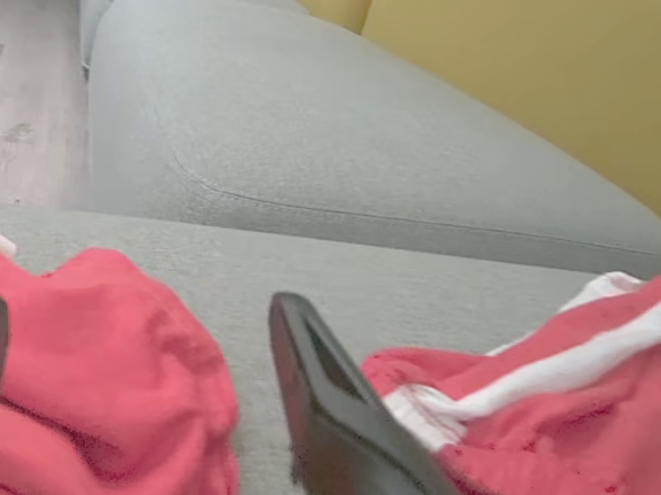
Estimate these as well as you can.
Measured from the camera, pixel (312, 399) is 9.1 cm away.
As for pixel (622, 19) and pixel (355, 274), the farther away is pixel (622, 19).
The distance between the lens and pixel (374, 157) is 65.1 cm.
distance from pixel (645, 137) to pixel (355, 274) is roughly 65.3 cm
From the viewpoint of this photo, pixel (645, 137) is 90.3 cm away.
